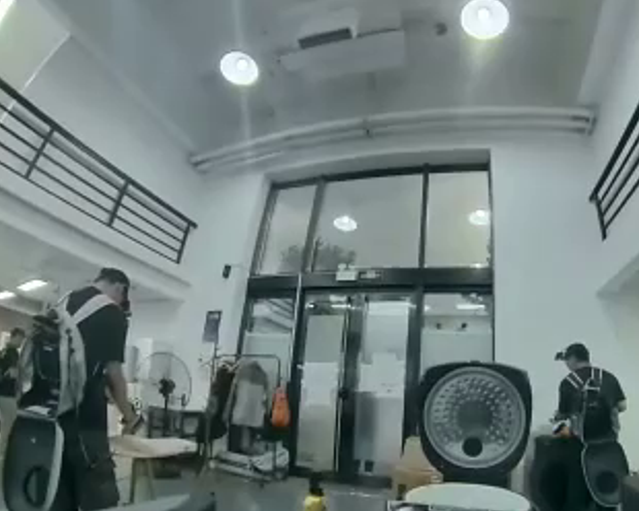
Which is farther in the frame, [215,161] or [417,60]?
[215,161]

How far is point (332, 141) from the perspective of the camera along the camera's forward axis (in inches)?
194.95

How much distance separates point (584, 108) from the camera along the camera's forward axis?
3.151 m

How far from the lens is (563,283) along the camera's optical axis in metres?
2.750

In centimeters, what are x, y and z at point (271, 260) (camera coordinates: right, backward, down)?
(-75.2, -509.5, 7.2)

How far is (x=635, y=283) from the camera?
2.315 meters

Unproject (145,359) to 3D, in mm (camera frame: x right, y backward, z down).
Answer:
(-2556, -4335, 1334)

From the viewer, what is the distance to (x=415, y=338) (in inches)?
138.33

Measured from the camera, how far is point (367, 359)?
12.071ft

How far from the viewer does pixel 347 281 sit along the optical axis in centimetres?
420.4

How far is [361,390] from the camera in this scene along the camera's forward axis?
3541mm

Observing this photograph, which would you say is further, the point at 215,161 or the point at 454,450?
the point at 215,161

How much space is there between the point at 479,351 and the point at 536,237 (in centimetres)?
156.3

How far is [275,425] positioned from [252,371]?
79.2 centimetres

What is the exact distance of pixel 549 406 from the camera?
7.491 feet

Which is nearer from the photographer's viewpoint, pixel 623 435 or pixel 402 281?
pixel 623 435

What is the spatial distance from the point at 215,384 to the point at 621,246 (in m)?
4.732

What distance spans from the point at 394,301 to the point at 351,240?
118.0 centimetres

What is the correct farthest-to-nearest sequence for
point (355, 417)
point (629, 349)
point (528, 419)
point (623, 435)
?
1. point (355, 417)
2. point (629, 349)
3. point (623, 435)
4. point (528, 419)

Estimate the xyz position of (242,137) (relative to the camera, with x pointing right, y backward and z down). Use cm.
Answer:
(-137.2, -567.5, -204.3)

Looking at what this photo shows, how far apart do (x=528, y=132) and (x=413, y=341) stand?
3360 mm

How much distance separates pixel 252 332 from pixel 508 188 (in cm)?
408.6

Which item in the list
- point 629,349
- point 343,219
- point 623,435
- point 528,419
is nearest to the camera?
point 528,419
